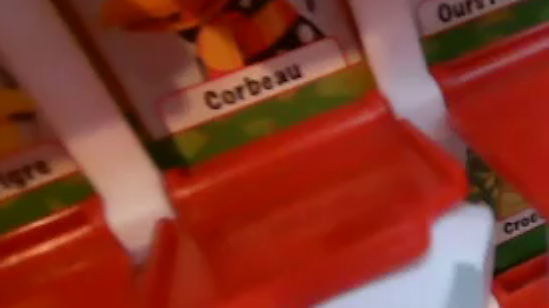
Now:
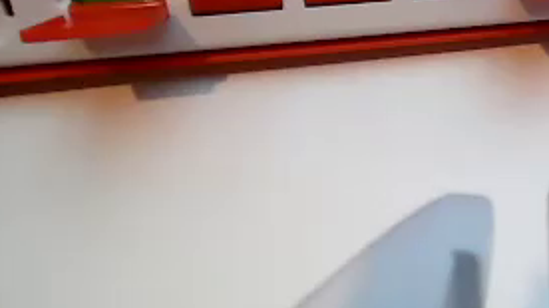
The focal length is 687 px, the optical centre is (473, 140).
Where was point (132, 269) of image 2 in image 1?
out of view
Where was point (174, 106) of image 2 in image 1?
out of view
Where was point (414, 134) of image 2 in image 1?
out of view
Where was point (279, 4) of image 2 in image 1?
out of view
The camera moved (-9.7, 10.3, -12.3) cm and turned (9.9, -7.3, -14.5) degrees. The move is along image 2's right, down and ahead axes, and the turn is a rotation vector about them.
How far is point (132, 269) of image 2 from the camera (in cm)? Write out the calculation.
Match in image 1: out of view, so can't triangulate
Estimated depth ≈ 19.1 cm
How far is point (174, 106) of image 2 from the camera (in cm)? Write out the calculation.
Match in image 1: out of view, so can't triangulate
Estimated depth ≈ 20.8 cm
